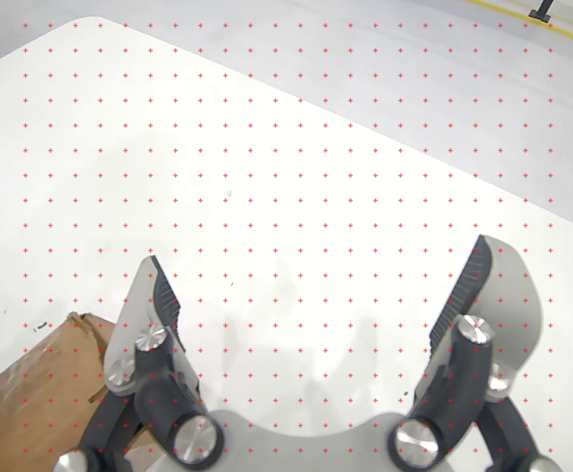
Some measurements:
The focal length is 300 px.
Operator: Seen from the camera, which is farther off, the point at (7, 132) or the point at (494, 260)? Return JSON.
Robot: {"estimate": "point at (7, 132)"}
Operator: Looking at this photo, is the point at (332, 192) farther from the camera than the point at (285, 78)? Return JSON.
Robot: {"estimate": false}
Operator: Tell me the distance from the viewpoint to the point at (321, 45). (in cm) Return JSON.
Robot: {"estimate_cm": 175.0}
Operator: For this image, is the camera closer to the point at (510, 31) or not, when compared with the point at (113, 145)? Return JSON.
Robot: {"estimate": false}
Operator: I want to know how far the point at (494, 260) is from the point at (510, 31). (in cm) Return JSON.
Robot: {"estimate_cm": 267.5}
